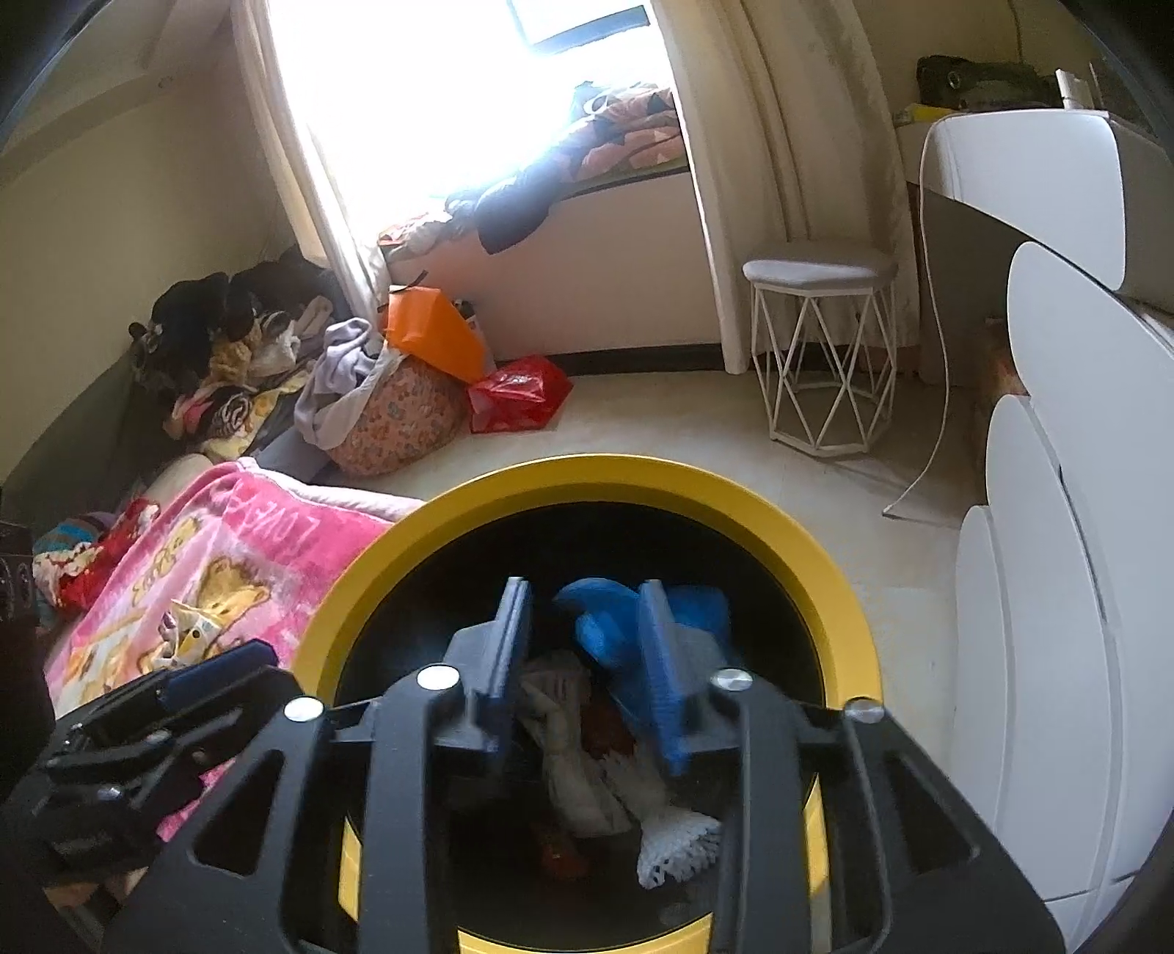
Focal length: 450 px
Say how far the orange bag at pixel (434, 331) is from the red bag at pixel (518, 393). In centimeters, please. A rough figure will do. Approx. 37 cm.
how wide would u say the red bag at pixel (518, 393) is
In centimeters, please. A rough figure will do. Approx. 36 cm.
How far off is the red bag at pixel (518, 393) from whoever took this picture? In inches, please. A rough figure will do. Approx. 56 in.
